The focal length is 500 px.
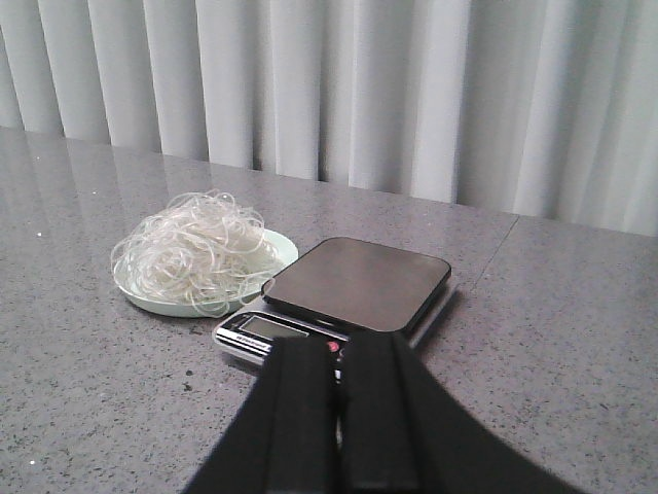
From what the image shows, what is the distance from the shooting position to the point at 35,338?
1.445ft

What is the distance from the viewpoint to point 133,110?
1.05 meters

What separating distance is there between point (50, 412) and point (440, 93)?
601 mm

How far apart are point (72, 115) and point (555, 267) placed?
0.99 meters

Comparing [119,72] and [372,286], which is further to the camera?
[119,72]

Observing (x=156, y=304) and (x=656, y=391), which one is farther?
(x=156, y=304)

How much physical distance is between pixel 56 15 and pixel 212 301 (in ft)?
2.79

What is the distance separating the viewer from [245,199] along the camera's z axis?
777mm

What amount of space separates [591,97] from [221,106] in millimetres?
591

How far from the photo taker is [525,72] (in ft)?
2.21

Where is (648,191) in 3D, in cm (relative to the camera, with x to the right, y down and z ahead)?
(40.1, -5.4, 63.6)

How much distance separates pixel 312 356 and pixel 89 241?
60.5 cm

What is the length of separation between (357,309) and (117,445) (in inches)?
7.72

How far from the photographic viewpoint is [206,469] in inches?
2.67

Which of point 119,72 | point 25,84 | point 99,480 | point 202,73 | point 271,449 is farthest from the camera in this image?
point 25,84

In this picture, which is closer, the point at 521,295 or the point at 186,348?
the point at 186,348

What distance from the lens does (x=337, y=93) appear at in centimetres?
82.1

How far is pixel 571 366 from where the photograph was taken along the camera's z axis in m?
0.41

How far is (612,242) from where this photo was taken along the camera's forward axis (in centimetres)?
62.8

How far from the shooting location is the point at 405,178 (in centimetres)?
81.9

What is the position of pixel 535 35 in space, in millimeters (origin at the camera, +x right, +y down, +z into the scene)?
(266, -254, 650)

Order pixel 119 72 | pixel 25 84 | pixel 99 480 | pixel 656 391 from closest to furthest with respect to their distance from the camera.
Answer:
pixel 99 480
pixel 656 391
pixel 119 72
pixel 25 84

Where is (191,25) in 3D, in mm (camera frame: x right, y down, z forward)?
(-240, -375, 913)
